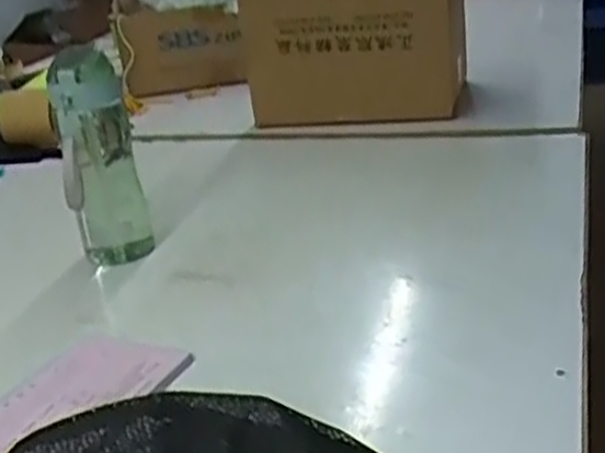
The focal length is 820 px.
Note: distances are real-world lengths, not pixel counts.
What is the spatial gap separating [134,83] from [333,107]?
1.431ft

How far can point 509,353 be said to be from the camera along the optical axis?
2.057 feet

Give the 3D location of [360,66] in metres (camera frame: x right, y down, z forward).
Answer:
(0.075, -0.210, 1.071)

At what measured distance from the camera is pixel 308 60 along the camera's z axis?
1.09m

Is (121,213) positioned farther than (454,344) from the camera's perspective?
Yes

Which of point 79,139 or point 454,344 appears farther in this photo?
point 79,139

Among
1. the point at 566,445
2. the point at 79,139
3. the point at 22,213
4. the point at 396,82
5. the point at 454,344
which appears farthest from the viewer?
the point at 396,82

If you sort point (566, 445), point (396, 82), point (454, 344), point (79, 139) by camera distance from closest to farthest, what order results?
1. point (566, 445)
2. point (454, 344)
3. point (79, 139)
4. point (396, 82)

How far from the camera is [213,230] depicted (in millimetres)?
871

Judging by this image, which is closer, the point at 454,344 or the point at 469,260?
the point at 454,344

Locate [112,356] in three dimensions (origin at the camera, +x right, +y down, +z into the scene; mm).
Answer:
(-149, 102, 652)

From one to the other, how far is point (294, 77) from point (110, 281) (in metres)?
0.45

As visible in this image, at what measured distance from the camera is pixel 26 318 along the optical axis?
766 mm

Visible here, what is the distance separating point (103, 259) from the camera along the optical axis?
0.83 metres

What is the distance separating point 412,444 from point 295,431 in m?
0.09

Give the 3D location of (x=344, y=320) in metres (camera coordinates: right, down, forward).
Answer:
(0.035, 0.077, 0.675)

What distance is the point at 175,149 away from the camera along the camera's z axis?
112.7 centimetres

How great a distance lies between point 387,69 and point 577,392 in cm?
59.2

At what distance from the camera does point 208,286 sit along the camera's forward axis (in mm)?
741

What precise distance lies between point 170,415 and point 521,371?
0.26 meters

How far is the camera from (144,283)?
78.9 centimetres

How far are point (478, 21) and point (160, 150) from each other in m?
0.71

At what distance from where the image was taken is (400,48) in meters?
1.01
